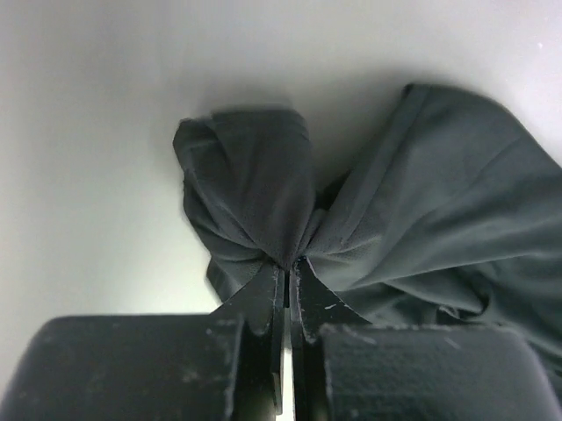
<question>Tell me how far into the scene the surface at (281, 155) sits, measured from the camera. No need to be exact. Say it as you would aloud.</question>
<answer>seven inches</answer>
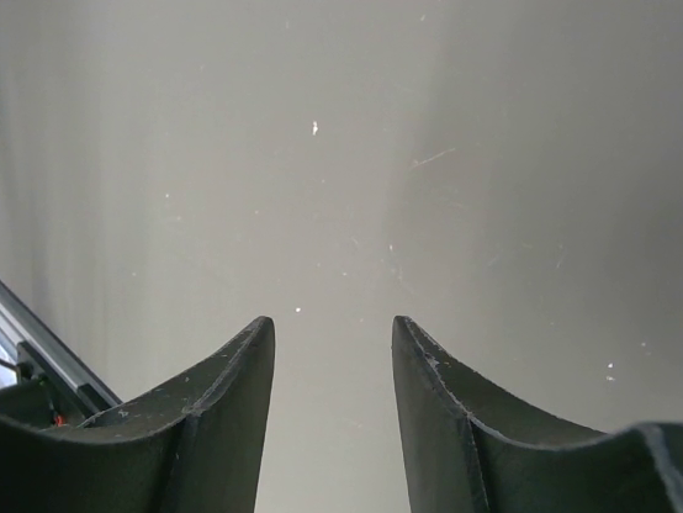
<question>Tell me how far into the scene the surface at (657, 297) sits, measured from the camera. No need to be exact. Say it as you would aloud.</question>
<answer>seven inches</answer>
